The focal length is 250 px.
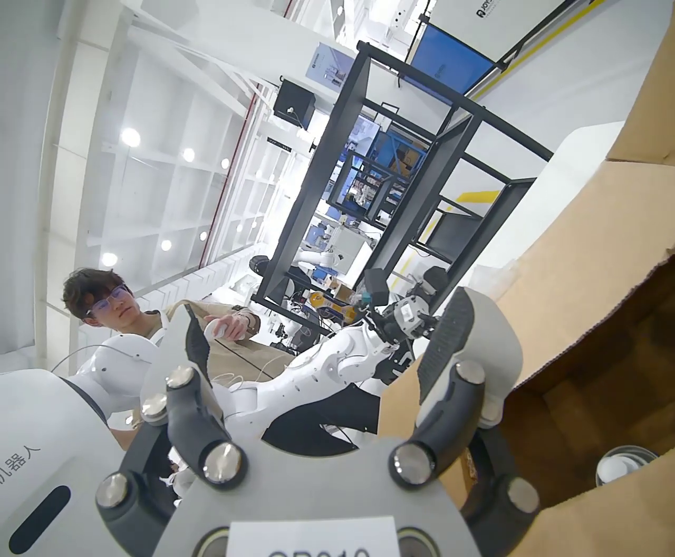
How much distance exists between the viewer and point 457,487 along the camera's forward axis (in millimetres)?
194

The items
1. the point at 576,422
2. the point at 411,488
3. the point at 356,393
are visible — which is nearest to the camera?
the point at 411,488

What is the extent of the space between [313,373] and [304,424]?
39.5 centimetres

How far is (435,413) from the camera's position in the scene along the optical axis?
0.071 metres

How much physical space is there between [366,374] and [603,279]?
40.5cm

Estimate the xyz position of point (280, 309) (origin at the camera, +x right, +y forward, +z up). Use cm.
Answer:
(-16.6, 86.6, -9.8)

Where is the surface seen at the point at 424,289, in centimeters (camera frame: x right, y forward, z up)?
(17.9, 48.5, -1.7)

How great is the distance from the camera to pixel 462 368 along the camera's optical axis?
0.076 meters

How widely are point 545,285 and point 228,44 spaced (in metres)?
4.650

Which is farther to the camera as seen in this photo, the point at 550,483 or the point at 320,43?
the point at 320,43

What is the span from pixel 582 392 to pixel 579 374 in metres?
0.022

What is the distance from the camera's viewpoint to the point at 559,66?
1621mm

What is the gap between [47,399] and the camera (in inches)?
11.75

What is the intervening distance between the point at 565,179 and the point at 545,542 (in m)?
0.555

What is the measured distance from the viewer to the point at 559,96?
1497 mm

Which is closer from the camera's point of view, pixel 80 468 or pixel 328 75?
pixel 80 468

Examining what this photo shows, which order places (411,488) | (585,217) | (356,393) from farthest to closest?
(356,393) > (585,217) > (411,488)

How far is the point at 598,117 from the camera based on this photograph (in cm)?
114.7

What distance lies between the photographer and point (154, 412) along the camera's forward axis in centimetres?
7.6

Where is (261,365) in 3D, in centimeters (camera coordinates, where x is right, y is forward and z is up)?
(-23.3, 89.3, -29.3)

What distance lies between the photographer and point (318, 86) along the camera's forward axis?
3197 mm

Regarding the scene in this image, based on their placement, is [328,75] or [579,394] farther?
[328,75]

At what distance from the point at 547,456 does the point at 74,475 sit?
51.0cm
